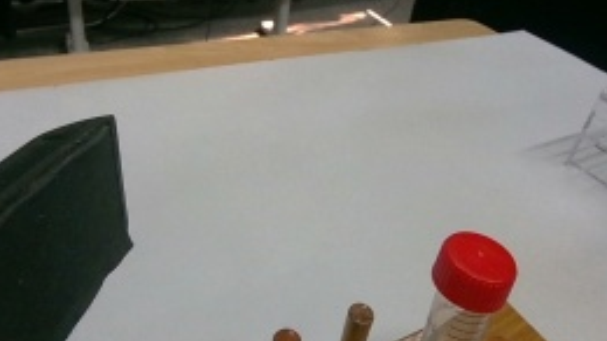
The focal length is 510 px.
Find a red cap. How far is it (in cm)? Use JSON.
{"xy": [475, 272], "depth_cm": 13.2}
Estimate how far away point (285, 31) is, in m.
2.02
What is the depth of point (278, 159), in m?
0.38
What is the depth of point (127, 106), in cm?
40.9
